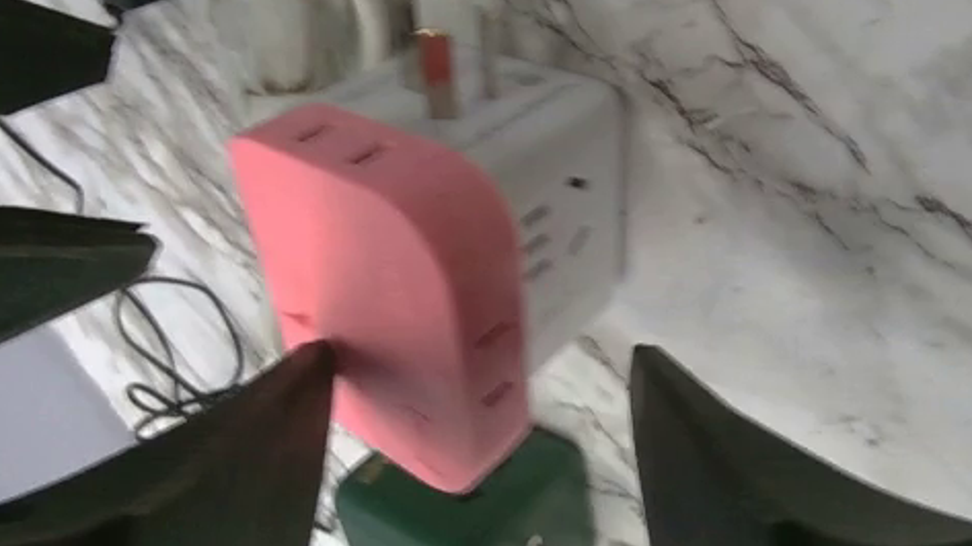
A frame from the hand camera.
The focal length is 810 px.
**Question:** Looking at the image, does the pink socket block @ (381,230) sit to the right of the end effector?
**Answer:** no

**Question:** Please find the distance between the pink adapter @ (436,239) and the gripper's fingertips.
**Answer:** 0.040 meters

